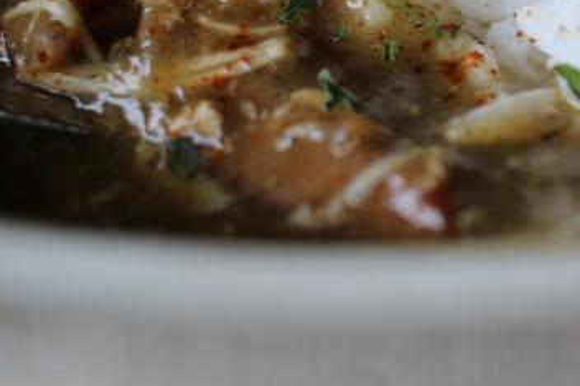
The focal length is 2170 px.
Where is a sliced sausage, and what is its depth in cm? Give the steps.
Pixel: (338, 174)
Edge pixels: (226, 142), (450, 203)
Span in pixels = sqrt((450 - 226)**2 + (203 - 142)**2) = 232 px
Real span ~ 2.0 cm
Distance = focal length * real span / span in pixels = 2170 * 2.0 / 232 = 18.7 cm
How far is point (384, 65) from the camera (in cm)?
20.5
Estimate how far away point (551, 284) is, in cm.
16.2
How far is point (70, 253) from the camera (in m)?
0.164
